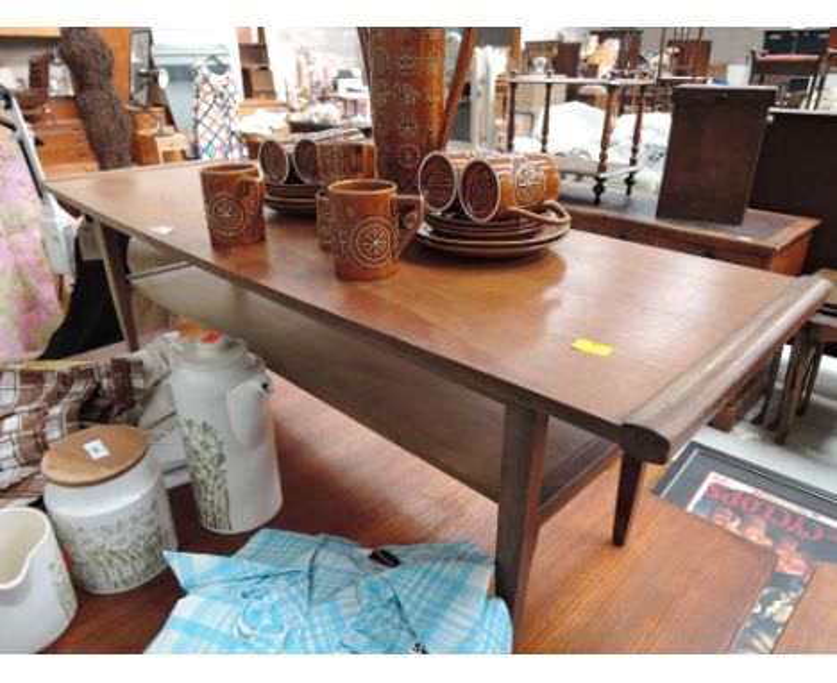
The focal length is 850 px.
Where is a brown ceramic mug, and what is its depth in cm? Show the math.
Location: (512, 188)
Edge pixels: (460, 186), (557, 190)
Size in pixels = √((557 - 460)² + (190 - 186)²) = 97 px
Physical size ≈ 8.7 cm
Depth = focal length · physical size / size in pixels = 850 · 8.7 / 97 = 76.2 cm
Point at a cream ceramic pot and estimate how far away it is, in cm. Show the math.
Location: (226, 433)
Edge pixels: (210, 335), (244, 530)
Size in pixels = √((244 - 210)² + (530 - 335)²) = 198 px
Physical size ≈ 20.7 cm
Depth = focal length · physical size / size in pixels = 850 · 20.7 / 198 = 88.9 cm
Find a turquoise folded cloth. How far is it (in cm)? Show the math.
Location: (337, 601)
Edge pixels: (179, 601), (505, 605)
Size in pixels = √((505 - 179)² + (605 - 601)²) = 326 px
Physical size ≈ 30.2 cm
Depth = focal length · physical size / size in pixels = 850 · 30.2 / 326 = 78.7 cm
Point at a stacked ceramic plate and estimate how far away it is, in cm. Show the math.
Location: (489, 235)
Edge pixels: (417, 235), (564, 235)
Size in pixels = 564 - 417 = 147 px
Physical size ≈ 13.3 cm
Depth = focal length · physical size / size in pixels = 850 · 13.3 / 147 = 76.9 cm
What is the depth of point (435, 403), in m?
0.853
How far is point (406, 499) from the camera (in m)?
1.063
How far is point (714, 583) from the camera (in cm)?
91.5
